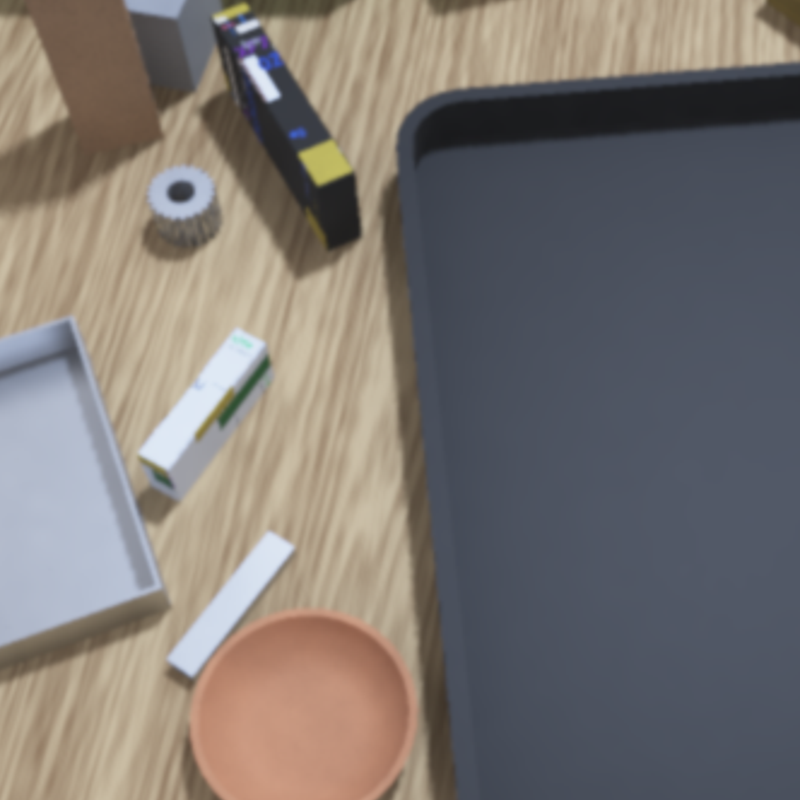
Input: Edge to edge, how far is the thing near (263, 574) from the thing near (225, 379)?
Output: approximately 4 cm
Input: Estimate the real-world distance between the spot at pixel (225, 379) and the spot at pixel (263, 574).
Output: approximately 8 cm
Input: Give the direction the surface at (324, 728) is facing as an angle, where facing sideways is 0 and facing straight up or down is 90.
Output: approximately 90 degrees
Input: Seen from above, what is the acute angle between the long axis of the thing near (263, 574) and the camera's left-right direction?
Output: approximately 55 degrees
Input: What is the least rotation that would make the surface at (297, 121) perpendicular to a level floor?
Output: approximately 89 degrees
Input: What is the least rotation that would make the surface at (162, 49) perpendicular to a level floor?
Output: approximately 0 degrees
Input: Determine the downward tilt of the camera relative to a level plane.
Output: approximately 59 degrees
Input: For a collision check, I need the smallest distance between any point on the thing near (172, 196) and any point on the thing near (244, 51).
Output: approximately 3 cm
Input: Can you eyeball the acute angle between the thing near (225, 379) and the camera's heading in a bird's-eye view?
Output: approximately 36 degrees
